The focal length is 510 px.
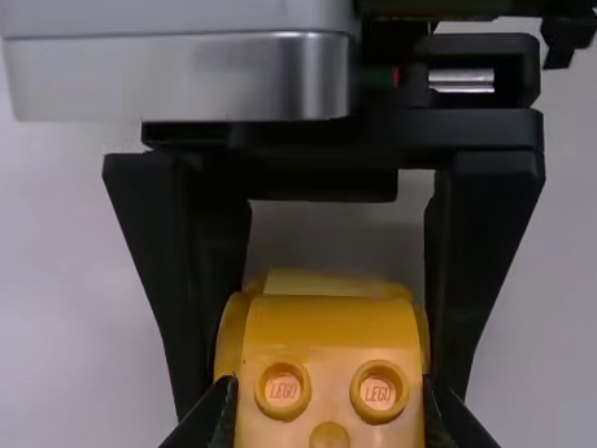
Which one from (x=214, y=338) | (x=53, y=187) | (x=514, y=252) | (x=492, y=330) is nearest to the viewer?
(x=514, y=252)

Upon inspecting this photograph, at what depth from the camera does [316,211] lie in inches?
7.64

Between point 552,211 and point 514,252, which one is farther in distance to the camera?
point 552,211

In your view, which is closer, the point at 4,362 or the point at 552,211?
the point at 4,362

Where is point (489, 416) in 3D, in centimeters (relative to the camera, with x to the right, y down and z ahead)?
(5.7, 5.7, 14.8)

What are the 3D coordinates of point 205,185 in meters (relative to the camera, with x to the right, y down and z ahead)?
(-0.022, -0.009, 0.124)

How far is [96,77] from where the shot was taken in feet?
0.20

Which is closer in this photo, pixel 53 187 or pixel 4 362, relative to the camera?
pixel 4 362

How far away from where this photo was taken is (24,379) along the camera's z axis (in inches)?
6.44

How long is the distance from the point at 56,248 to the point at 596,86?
0.24 meters

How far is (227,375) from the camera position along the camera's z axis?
9.2cm

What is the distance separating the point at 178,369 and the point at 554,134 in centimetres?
17.8

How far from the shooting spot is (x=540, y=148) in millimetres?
100

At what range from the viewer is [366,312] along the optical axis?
0.10 m

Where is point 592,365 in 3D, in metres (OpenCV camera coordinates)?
(0.093, 0.045, 0.155)

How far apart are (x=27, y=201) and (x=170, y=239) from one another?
0.12 metres

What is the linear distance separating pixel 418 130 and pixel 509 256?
3.3 centimetres

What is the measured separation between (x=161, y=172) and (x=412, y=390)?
0.07 metres

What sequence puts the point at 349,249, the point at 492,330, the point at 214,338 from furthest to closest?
the point at 349,249 → the point at 492,330 → the point at 214,338

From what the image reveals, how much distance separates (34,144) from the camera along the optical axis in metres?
0.22

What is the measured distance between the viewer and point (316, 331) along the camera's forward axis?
96 mm

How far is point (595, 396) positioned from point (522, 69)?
10.4cm

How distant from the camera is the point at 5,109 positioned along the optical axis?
0.24 m
